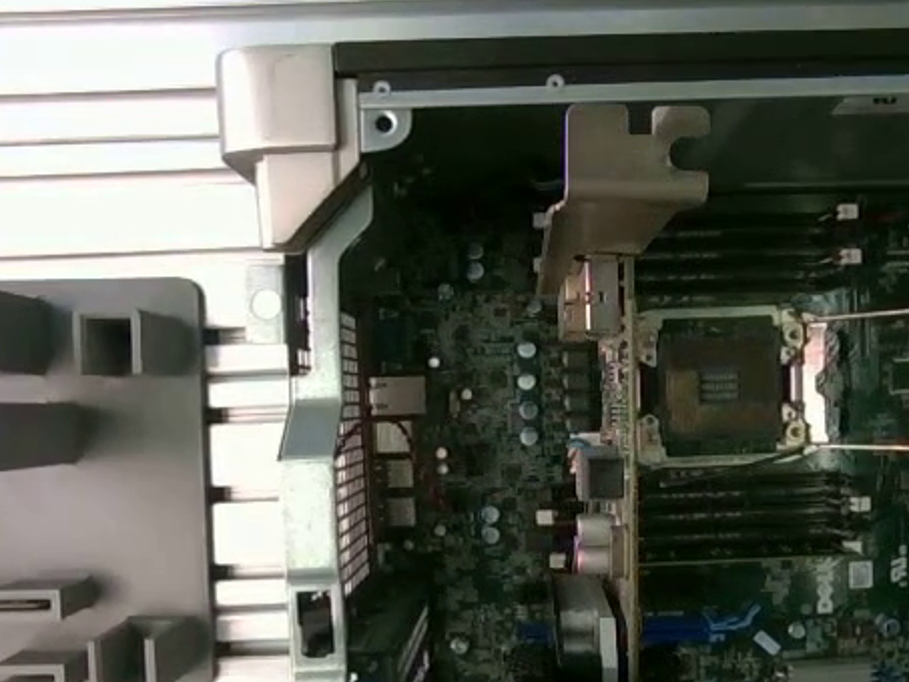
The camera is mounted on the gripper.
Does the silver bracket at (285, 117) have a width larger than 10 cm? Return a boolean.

false

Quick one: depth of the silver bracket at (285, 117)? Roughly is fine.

0.22 m

